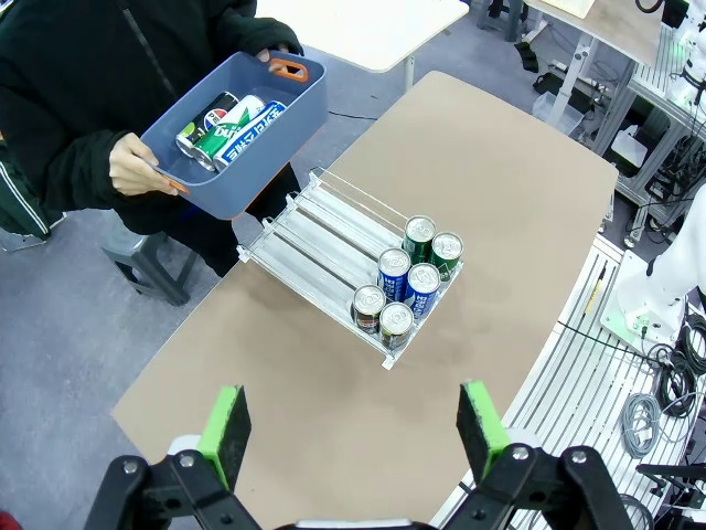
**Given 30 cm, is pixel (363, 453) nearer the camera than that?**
no

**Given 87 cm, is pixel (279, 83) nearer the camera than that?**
yes

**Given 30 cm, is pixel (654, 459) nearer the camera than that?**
no

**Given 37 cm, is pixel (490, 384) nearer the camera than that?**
no

